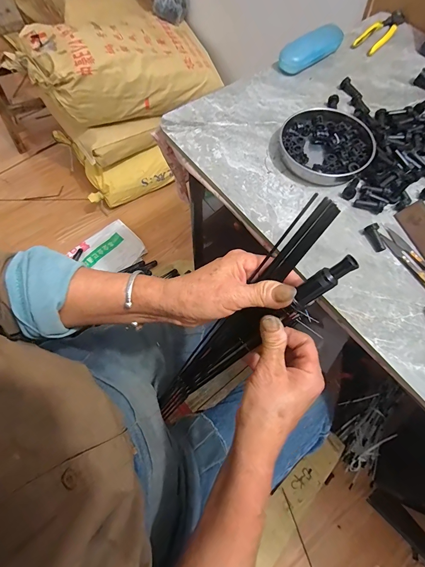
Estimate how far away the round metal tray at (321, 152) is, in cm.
45.9
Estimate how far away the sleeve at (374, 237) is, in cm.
39.9
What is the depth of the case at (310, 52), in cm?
55.7
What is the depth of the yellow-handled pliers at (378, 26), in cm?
60.3
